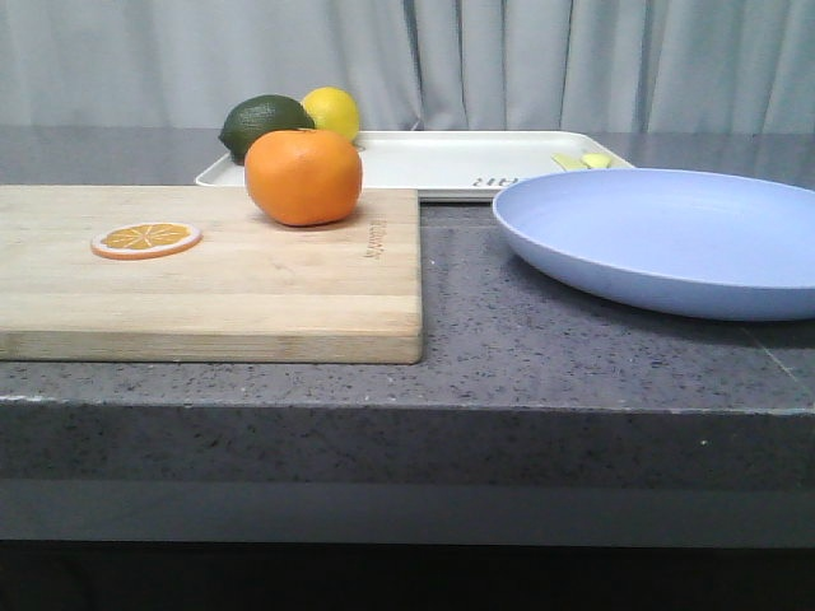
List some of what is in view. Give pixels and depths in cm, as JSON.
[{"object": "orange mandarin fruit", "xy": [292, 176], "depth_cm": 36.7}, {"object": "grey curtain", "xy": [404, 65], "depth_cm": 79.1}, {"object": "yellow lemon", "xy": [330, 108], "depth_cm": 64.4}, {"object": "green lime", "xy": [254, 116], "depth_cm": 58.9}]
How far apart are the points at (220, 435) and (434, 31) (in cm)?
66.5
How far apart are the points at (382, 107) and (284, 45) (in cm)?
14.8
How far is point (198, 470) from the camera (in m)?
0.259
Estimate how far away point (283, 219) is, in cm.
38.0
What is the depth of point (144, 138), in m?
0.845
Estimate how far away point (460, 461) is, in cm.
25.4
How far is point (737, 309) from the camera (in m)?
0.278
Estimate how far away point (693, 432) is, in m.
0.246
